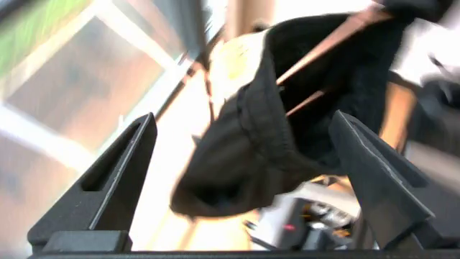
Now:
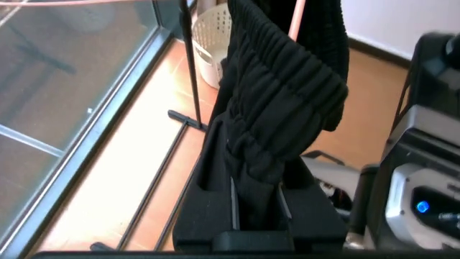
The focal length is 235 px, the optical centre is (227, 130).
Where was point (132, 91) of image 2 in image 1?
[158, 112]
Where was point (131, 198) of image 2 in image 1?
[151, 213]
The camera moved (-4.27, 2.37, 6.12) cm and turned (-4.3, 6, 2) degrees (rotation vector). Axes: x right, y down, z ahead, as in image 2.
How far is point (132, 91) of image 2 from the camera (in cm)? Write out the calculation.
In image 1: (158, 112)
Lens distortion: small
Without the rotation = (158, 112) rotated by (4.3, -6, -2) degrees = (129, 96)
Parallax in y = 96 - 91 = 5 px, too small to triangulate
Depth ≈ 136.2 cm
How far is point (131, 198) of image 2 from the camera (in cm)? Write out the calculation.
In image 1: (151, 213)
Lens distortion: small
Without the rotation = (151, 213) rotated by (4.3, -6, -2) degrees = (128, 200)
Parallax in x = 128 - 131 = -3 px, too small to triangulate
Depth ≈ 117.0 cm
